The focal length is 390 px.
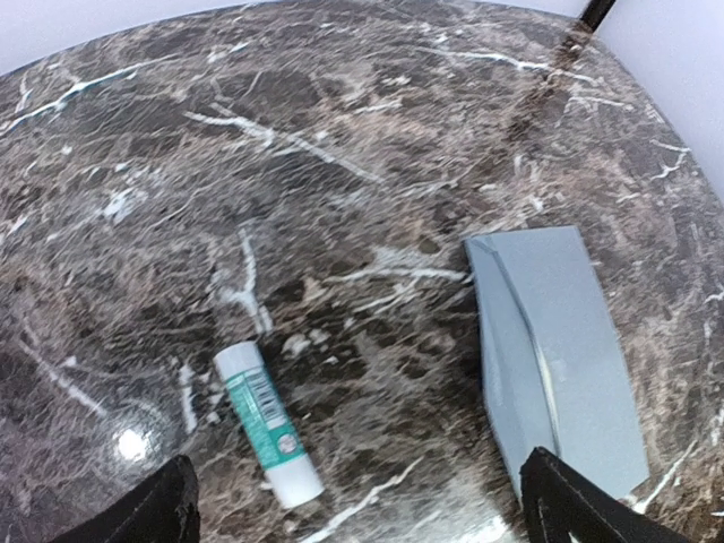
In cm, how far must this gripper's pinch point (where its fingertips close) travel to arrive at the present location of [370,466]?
12.1

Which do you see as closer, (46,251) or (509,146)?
(46,251)

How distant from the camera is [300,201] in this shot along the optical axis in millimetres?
259

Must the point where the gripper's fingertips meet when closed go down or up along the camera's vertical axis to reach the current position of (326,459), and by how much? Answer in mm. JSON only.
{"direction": "down", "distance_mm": 49}

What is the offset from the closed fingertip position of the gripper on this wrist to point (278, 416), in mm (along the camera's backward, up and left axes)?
(-93, -19, 40)

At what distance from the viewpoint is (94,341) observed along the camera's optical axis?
0.656 ft

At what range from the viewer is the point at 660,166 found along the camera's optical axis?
36.5 centimetres

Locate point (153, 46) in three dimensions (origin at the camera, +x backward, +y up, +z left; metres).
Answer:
(-0.307, 0.225, 0.198)

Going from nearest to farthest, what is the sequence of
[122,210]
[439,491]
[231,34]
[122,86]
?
[439,491]
[122,210]
[122,86]
[231,34]

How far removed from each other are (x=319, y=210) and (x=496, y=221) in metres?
0.133

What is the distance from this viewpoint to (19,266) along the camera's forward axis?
207 mm

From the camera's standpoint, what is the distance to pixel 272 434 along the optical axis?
179mm

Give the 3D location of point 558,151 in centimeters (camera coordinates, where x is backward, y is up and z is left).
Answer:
(-32.9, 11.8, -20.0)

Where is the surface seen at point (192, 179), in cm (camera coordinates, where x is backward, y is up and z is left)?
(-25.4, 6.6, 11.3)

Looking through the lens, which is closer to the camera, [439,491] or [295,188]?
[439,491]

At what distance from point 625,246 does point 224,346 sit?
343 millimetres

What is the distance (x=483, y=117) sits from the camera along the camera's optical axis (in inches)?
12.85

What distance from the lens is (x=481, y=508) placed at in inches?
7.76

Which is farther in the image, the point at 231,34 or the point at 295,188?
the point at 231,34

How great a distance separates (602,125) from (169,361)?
487mm

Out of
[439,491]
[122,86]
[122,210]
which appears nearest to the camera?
[439,491]

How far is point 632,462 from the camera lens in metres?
0.219

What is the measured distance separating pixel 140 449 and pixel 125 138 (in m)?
0.229

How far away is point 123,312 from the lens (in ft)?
0.690

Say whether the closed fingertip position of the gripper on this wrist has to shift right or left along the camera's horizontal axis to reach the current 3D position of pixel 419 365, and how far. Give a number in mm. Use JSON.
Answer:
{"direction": "right", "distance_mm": 38}

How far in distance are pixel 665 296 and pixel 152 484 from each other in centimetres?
40.6

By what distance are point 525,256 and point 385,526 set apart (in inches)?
8.19
